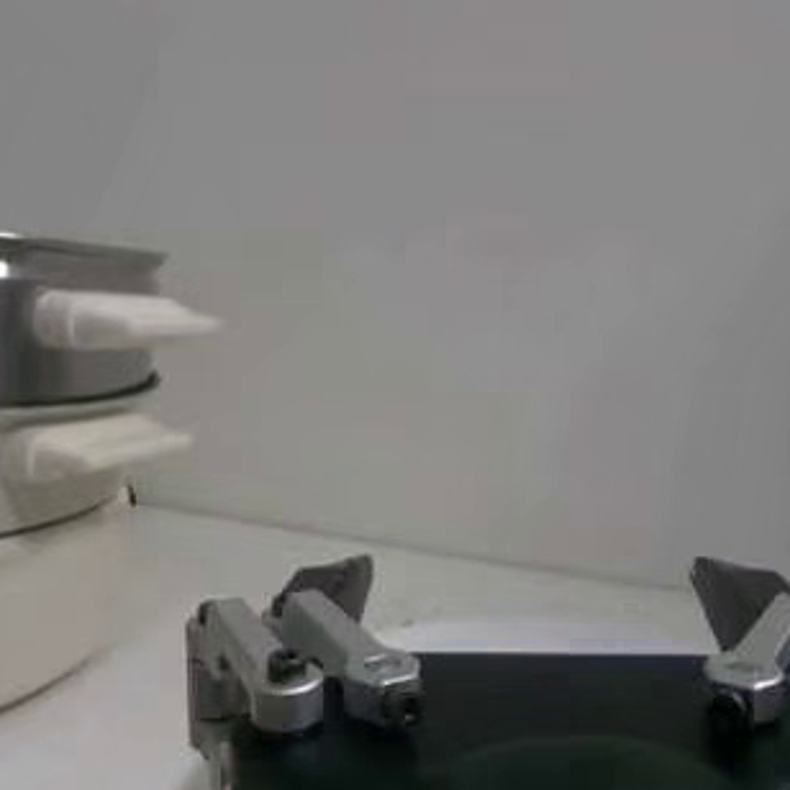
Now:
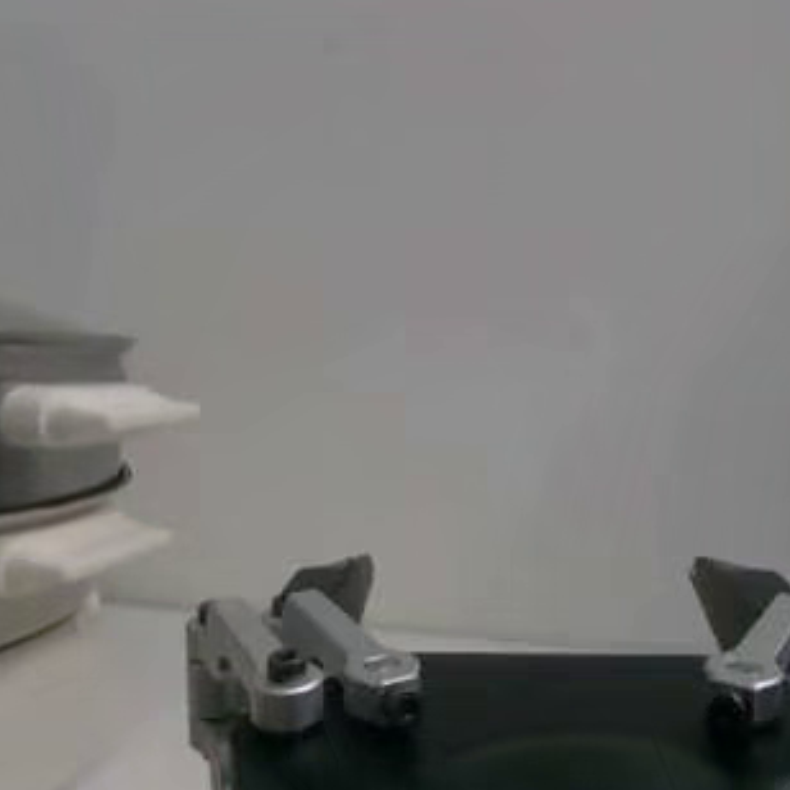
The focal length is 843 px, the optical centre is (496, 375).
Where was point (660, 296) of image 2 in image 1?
[685, 245]
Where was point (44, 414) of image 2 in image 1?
[72, 318]
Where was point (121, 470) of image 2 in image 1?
[150, 376]
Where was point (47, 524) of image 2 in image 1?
[76, 419]
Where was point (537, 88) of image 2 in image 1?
[575, 31]
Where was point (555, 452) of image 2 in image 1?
[572, 393]
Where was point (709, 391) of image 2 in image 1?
[727, 341]
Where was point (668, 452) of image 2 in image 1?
[682, 399]
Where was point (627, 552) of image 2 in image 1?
[636, 494]
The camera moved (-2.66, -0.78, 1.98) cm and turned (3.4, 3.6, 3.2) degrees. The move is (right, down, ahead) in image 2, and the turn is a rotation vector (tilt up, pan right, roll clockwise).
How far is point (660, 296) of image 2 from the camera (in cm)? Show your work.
Same point in image 1: (685, 245)
Lens distortion: small
Without the rotation = (685, 245) rotated by (-3.4, -3.6, -3.2) degrees = (623, 288)
Parallax in x = 623 - 660 = -37 px
Pixels from centre = 623 - 496 = 127 px
Depth = (focal length × move right - pixels from centre × move ahead) / parallax = (843 × (-2.66) - 127 × 1.98) / (-37) = (-2242.38 - 251.46) / (-37) = -2493.84 / (-37) = 67.4 cm
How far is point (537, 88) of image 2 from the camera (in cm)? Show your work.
Same point in image 1: (575, 31)
Lens distortion: small
Without the rotation = (575, 31) rotated by (-3.4, -3.6, -3.2) degrees = (503, 87)
Parallax in x = 503 - 537 = -34 px
Pixels from centre = 503 - 496 = 7 px
Depth = (focal length × move right - pixels from centre × move ahead) / parallax = (843 × (-2.66) - 7 × 1.98) / (-34) = (-2242.38 - 13.86) / (-34) = -2256.24 / (-34) = 66.4 cm
